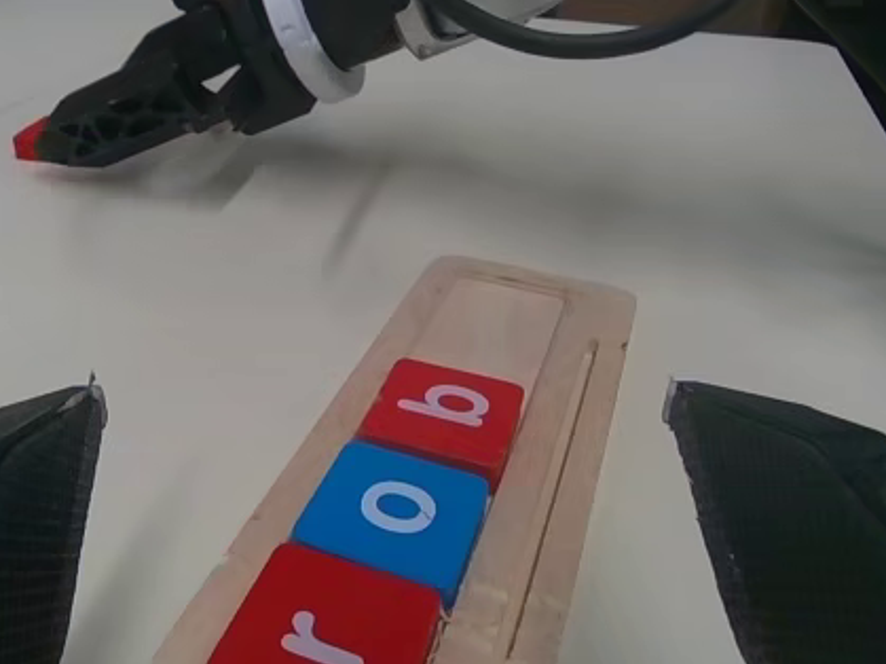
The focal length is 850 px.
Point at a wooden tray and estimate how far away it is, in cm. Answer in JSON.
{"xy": [540, 333], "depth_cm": 24.2}
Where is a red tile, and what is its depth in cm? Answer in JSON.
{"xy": [318, 656], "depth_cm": 14.0}
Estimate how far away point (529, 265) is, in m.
0.289
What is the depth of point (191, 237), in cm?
30.4
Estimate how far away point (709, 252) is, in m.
0.299
